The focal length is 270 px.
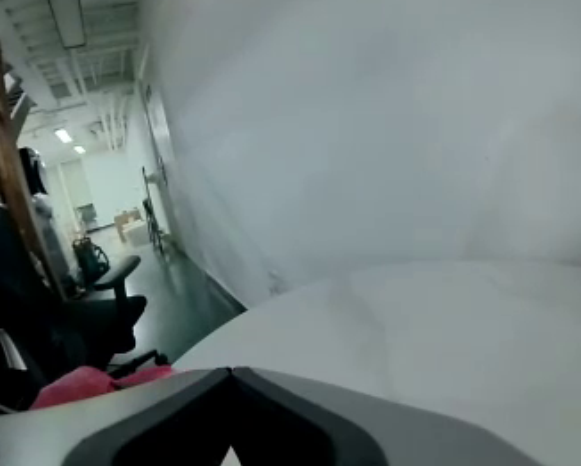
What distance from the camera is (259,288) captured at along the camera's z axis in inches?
50.86

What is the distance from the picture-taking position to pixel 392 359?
0.225 metres

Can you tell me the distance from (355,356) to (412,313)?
0.284ft

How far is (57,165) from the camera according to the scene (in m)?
2.754

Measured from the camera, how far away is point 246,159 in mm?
1018

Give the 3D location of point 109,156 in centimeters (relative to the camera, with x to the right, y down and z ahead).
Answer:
(-246.2, -107.9, 310.0)

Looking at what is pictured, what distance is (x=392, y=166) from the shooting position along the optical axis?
0.528 m

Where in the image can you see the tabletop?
(510, 345)

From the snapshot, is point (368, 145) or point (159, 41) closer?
point (368, 145)

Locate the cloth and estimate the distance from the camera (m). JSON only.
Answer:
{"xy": [93, 384], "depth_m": 0.186}

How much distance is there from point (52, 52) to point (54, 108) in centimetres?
106.1

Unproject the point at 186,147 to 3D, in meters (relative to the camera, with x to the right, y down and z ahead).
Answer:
(-0.673, -0.569, 1.628)

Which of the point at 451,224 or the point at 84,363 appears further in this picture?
the point at 84,363

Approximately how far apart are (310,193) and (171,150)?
5.461 ft

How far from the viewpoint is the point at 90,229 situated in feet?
10.113

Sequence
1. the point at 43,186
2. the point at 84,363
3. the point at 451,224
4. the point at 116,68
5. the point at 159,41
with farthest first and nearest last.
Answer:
the point at 116,68 > the point at 43,186 > the point at 159,41 > the point at 84,363 > the point at 451,224

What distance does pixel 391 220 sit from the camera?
0.572 m

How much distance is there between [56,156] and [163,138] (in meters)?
2.116

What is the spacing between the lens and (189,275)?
88.92 inches
